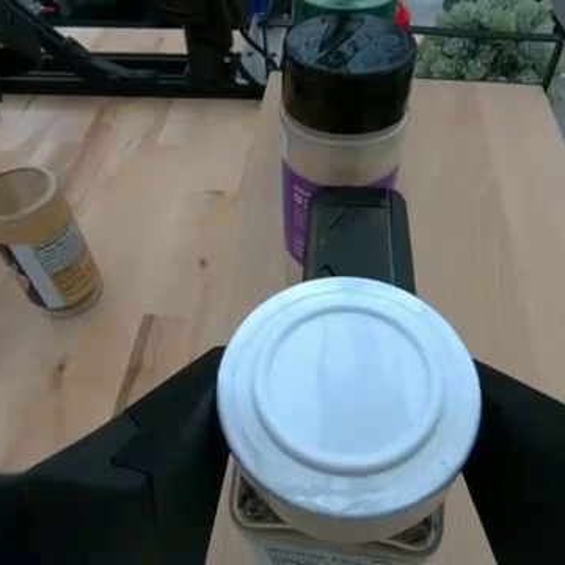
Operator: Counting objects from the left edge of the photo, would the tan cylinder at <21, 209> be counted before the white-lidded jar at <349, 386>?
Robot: yes
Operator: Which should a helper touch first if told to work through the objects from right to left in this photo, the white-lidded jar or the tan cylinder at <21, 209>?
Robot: the white-lidded jar
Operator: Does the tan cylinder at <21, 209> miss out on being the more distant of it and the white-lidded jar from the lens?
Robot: no
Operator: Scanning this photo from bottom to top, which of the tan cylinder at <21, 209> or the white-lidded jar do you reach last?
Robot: the tan cylinder
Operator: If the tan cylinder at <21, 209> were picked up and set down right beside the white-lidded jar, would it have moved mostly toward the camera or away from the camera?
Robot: toward the camera
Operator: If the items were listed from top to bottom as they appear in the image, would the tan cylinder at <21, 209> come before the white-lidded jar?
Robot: yes
